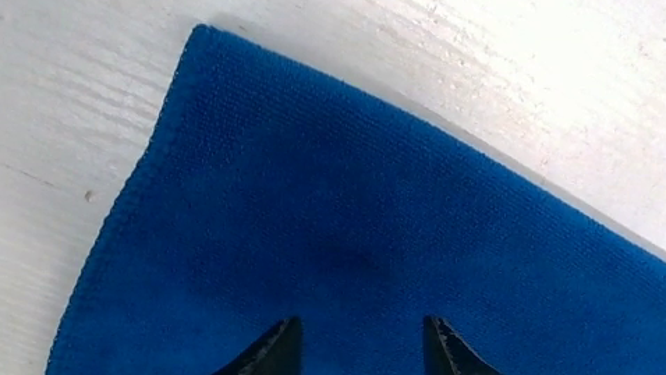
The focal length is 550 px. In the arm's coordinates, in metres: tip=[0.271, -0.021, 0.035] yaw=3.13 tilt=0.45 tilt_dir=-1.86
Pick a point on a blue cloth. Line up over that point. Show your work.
Blue cloth: pixel (283, 194)
Going straight down, the gripper lands at: (359, 296)
Gap right in the picture: about -0.019 m
Gap up in the picture: about 0.033 m
Picture right, in the arm's axes = (cos(yaw), sin(yaw)) = (cos(3.13), sin(3.13)) = (-1.000, 0.012)
Picture up, in the arm's axes = (-sin(yaw), cos(yaw)) = (-0.012, -1.000)
Move = gap right * picture right + gap up * picture up = -0.019 * (-1.000, 0.012) + 0.033 * (-0.012, -1.000) = (0.019, -0.033) m
Target = tip + move = (0.271, -0.021) + (0.019, -0.033) = (0.290, -0.054) m
Length of the move = sqrt(0.019^2 + (-0.033)^2) = 0.038 m
Lined up before the move (within 0.02 m)? 0.038 >= 0.02, so no
